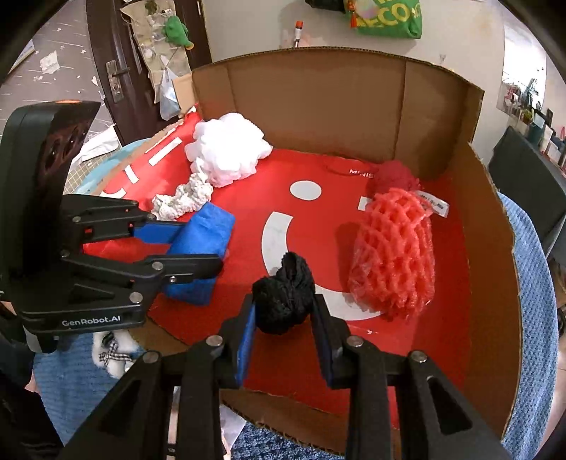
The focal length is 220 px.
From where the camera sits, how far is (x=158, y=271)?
0.340 feet

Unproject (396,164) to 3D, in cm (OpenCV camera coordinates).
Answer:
(11.3, -8.1, 18.4)

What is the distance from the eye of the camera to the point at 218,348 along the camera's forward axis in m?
0.072

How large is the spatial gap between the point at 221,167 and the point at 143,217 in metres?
0.095

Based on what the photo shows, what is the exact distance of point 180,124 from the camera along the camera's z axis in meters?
0.245

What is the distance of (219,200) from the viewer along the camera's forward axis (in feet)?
0.704

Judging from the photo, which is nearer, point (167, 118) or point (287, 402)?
point (287, 402)

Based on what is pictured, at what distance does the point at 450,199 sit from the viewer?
0.162 metres

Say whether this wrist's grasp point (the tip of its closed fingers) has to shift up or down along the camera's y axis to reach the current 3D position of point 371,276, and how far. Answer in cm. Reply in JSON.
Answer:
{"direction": "up", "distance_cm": 1.9}

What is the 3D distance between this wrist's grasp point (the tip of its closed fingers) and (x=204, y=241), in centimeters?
7.2

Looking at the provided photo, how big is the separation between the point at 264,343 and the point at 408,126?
0.240 meters

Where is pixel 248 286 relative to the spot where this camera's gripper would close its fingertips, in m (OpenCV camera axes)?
(-0.026, -0.008, 0.023)

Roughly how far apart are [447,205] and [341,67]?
0.547ft

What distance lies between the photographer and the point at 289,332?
128mm

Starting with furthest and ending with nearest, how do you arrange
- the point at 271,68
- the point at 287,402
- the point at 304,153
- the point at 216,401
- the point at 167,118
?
1. the point at 167,118
2. the point at 304,153
3. the point at 271,68
4. the point at 287,402
5. the point at 216,401

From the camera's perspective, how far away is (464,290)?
10.6 cm

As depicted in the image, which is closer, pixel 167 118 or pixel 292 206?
pixel 292 206

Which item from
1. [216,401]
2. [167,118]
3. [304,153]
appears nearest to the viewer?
[216,401]

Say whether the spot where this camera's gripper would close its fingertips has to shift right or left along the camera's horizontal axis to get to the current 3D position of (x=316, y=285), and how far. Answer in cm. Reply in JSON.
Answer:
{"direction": "right", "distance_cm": 2.2}

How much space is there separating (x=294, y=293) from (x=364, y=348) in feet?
0.151

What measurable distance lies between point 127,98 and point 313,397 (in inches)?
53.27

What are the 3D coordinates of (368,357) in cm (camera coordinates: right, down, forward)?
(2.9, 3.9, 6.4)

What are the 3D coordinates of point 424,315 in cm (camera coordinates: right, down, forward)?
(9.7, 4.8, 12.0)

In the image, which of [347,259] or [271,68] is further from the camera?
[271,68]

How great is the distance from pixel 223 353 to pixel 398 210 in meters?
0.112

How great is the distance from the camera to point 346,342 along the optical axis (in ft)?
0.241

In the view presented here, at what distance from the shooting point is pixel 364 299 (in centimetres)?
12.5
